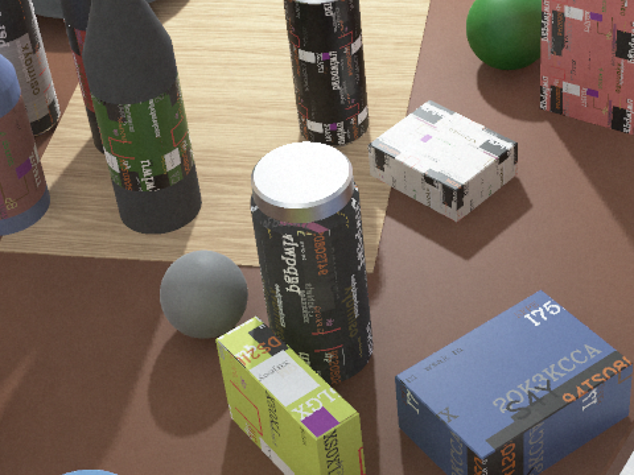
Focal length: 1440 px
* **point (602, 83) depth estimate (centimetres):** 103.3
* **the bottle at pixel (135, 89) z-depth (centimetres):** 92.8
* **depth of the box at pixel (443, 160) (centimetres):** 99.8
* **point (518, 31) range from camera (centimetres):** 107.4
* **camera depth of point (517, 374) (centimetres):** 82.6
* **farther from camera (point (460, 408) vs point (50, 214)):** point (50, 214)
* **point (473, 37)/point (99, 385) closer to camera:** point (99, 385)
